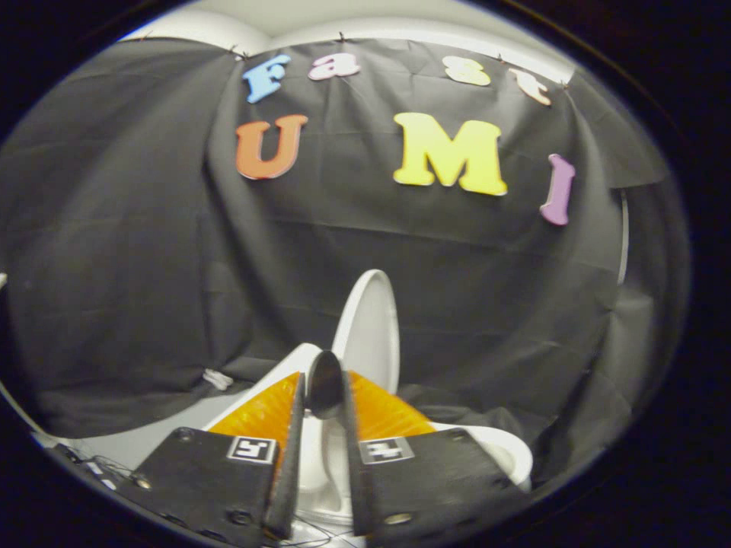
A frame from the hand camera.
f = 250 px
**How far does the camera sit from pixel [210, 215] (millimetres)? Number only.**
918

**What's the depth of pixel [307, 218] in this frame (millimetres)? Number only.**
928

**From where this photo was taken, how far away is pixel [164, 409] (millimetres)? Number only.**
730

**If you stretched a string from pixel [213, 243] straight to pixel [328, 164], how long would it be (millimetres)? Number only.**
656

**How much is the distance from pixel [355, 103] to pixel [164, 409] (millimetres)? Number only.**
1892

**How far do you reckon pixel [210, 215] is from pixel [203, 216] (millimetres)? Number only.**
34

